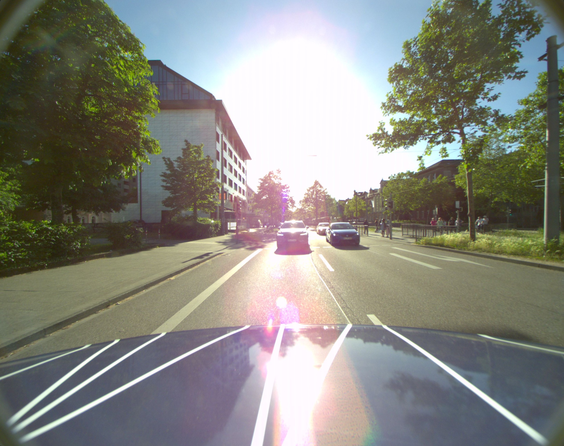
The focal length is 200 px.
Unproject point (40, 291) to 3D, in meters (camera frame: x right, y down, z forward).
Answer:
(-5.72, 1.57, 4.67)

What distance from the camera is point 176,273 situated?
641cm

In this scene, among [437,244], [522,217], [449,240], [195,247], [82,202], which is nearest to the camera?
[449,240]

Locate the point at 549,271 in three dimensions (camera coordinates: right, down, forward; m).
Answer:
(7.28, 1.25, 5.41)

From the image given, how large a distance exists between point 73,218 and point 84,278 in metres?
46.6

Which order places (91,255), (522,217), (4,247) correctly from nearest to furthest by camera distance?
(4,247), (91,255), (522,217)

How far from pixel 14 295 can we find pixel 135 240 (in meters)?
5.90

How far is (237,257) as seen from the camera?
32.0ft

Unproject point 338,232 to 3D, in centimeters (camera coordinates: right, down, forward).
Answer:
(356, 48, 1274)

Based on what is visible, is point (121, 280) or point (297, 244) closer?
point (121, 280)

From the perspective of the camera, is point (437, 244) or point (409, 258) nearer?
point (409, 258)

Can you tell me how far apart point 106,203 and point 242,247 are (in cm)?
1655

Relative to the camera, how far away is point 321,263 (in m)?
7.91

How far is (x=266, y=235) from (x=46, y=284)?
20780 millimetres

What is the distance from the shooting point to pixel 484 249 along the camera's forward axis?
26.8 ft

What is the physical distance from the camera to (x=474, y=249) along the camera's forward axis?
8419 millimetres

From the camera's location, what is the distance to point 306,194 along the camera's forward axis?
187 ft

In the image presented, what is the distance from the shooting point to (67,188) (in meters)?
7.78

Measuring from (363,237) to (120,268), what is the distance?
1691 centimetres

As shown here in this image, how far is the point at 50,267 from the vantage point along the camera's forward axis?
250 inches

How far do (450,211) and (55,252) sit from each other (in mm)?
64088

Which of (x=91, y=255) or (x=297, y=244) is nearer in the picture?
(x=91, y=255)

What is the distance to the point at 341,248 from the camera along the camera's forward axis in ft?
39.1
